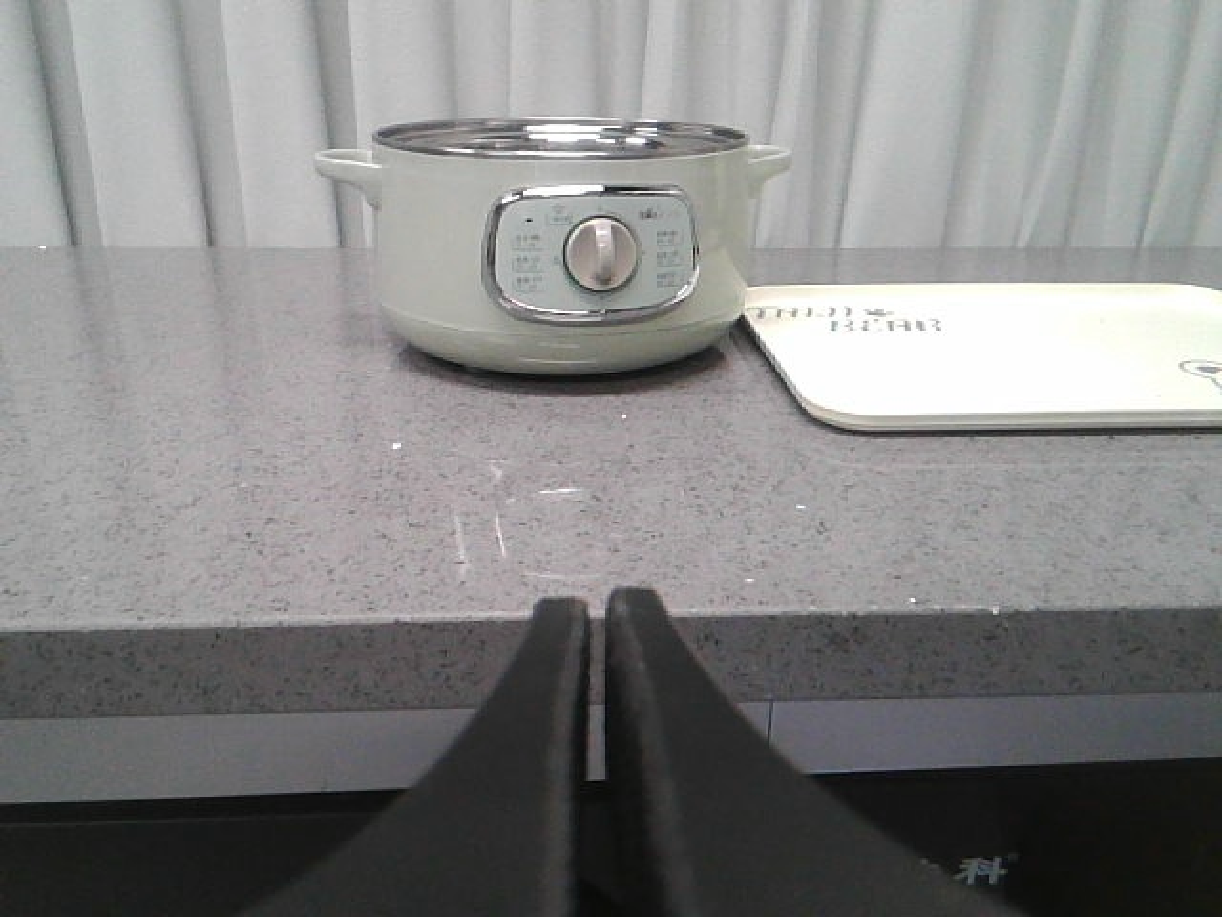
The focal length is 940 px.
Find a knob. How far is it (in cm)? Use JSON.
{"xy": [600, 247], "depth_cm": 49.9}
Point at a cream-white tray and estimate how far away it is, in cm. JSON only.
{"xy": [875, 354], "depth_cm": 60.3}
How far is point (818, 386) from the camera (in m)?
0.533
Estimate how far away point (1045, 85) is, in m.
0.908
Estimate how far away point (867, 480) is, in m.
0.446
